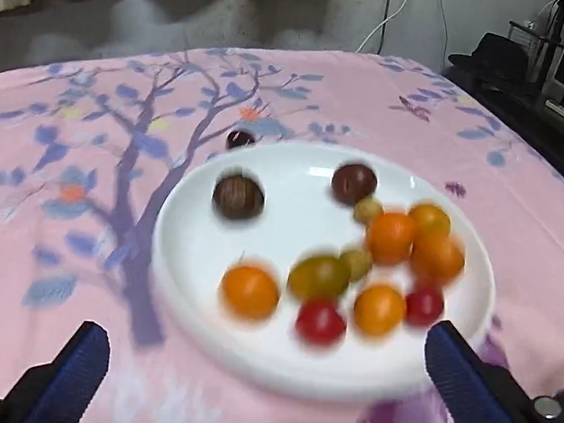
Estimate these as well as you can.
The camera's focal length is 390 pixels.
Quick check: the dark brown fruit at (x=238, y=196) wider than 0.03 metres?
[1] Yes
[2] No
1
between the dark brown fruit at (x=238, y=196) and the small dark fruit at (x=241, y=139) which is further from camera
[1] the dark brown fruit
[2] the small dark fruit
2
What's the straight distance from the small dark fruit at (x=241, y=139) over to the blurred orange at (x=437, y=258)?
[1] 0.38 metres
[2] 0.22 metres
2
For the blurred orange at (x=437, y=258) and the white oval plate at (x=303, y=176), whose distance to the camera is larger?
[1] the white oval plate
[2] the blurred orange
1
